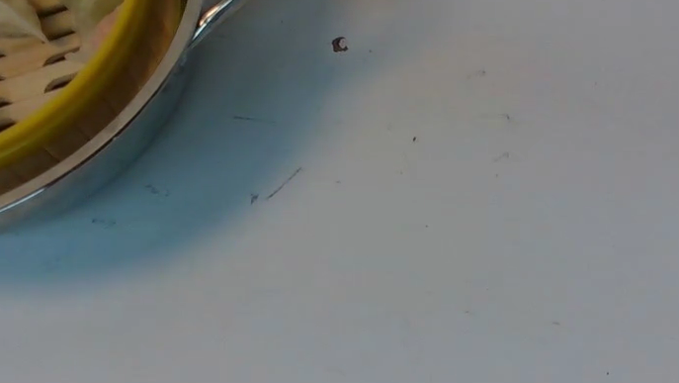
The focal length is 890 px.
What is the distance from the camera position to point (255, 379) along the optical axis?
41.5 centimetres

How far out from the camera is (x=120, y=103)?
425 mm

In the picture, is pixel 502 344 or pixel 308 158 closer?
pixel 502 344

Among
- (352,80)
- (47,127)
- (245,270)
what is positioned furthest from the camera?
(352,80)

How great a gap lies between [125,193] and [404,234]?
146 mm

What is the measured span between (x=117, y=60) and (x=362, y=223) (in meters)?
0.136

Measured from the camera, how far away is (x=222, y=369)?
419mm

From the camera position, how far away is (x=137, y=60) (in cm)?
42.7

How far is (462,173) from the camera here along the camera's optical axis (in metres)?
0.446

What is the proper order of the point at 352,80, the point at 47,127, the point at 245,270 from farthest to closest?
the point at 352,80 > the point at 245,270 > the point at 47,127

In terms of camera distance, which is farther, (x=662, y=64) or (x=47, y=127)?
(x=662, y=64)

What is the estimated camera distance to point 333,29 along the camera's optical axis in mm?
493

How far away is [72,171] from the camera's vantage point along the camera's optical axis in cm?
39.3

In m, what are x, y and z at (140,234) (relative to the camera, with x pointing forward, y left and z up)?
(0.454, 0.099, -0.022)

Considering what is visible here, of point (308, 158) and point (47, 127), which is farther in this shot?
point (308, 158)

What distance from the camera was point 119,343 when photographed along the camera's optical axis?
43.2 centimetres

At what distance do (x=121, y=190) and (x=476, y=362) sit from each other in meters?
0.201

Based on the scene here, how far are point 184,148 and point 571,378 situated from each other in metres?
0.227

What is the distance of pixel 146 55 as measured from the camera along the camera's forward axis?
1.410 feet

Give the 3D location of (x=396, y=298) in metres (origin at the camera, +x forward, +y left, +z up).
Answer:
(0.423, -0.027, -0.051)

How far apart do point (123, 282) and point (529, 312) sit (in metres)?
0.198

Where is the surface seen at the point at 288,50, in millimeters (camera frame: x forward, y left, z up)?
(490, 27, 75)

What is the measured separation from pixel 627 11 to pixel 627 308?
6.46 inches
